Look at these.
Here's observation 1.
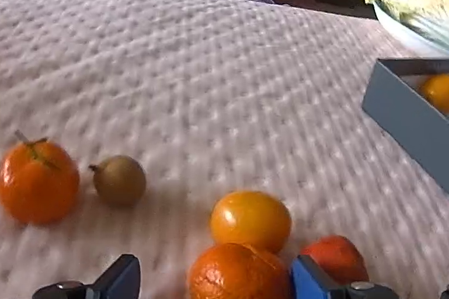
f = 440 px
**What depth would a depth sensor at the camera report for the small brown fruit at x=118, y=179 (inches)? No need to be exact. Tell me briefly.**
The camera sees the small brown fruit at x=118, y=179 at a depth of 8 inches.

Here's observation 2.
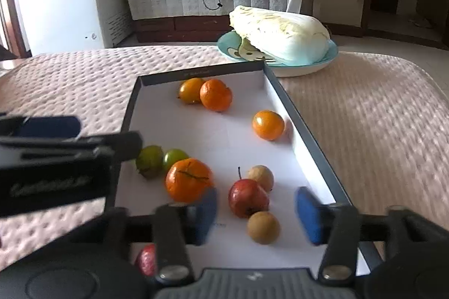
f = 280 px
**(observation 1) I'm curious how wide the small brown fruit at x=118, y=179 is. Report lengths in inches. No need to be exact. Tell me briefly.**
The width across the small brown fruit at x=118, y=179 works out to 1 inch.

